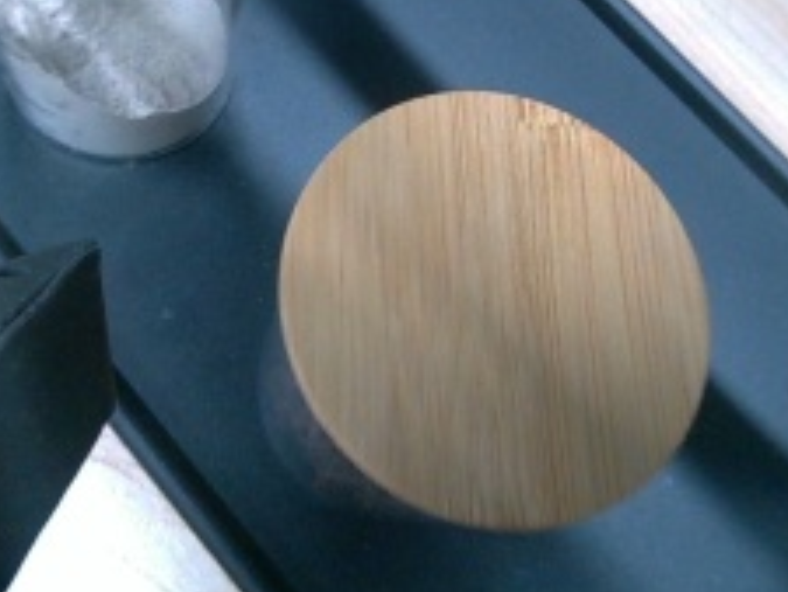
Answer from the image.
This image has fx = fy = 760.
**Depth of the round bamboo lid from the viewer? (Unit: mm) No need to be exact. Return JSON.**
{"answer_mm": 114}

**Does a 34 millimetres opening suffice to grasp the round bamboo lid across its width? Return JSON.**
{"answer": false}

